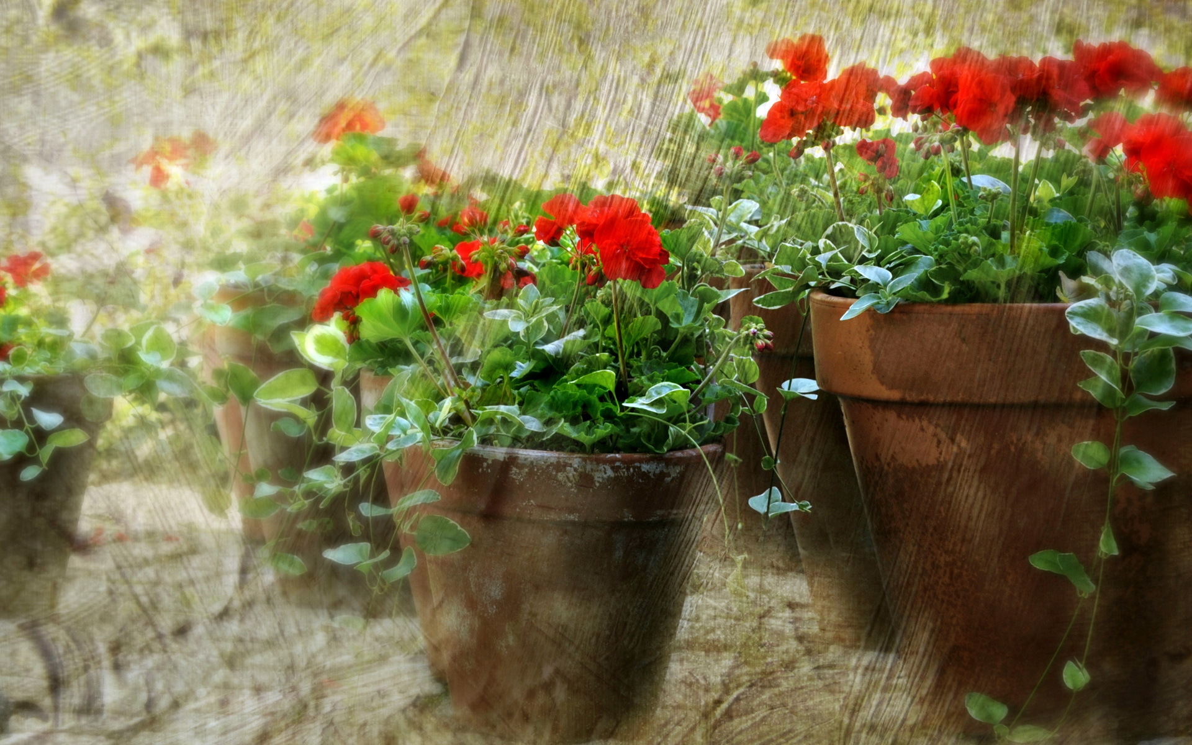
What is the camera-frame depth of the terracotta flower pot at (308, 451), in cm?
307.3
